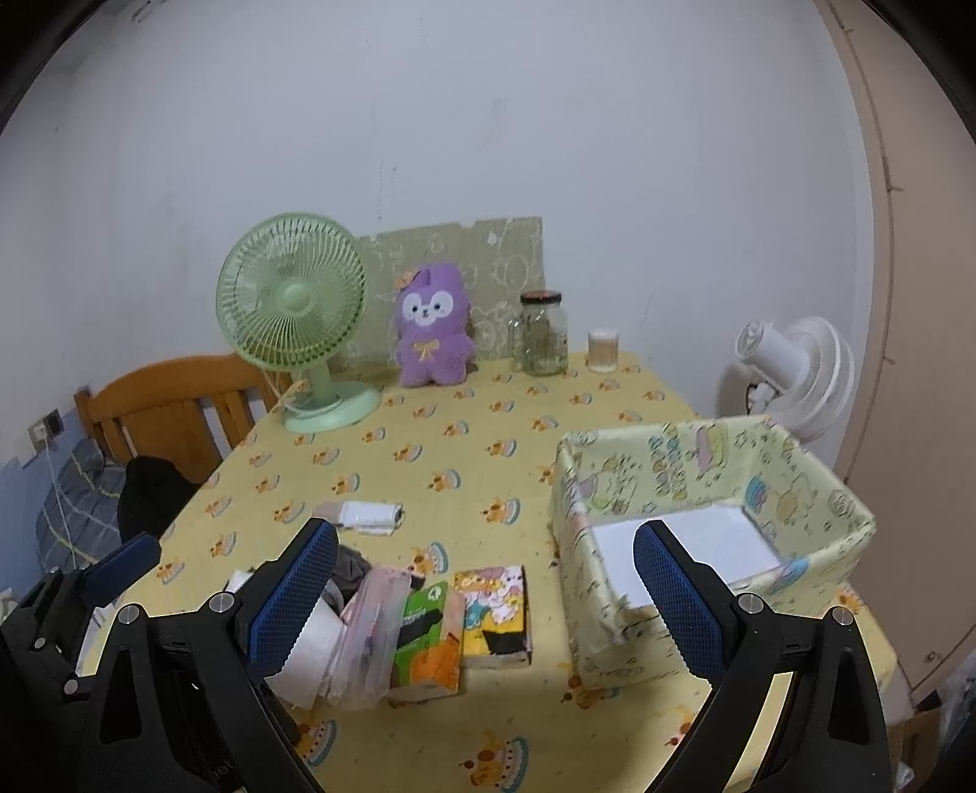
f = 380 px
The horizontal direction the fabric storage box at [720, 470] must move in the image to reach the purple plush toy is left.
In the photo, the green tissue pack at [427, 638] appears, relative to the fabric storage box at [720, 470], more to the left.
direction to move the cartoon tissue pack at [495, 610] to reach the fabric storage box at [720, 470], left or right: right
Vertical direction in the photo, the fabric storage box at [720, 470] to the purple plush toy: up.
Looking at the image, the fabric storage box at [720, 470] is positioned relative to the green tissue pack at [427, 638] in this vertical direction: up.
Vertical direction of the cartoon tissue pack at [495, 610] from the fabric storage box at [720, 470] in the frame: down
Judged by distance to the camera, the purple plush toy versus the fabric storage box at [720, 470] is farther.
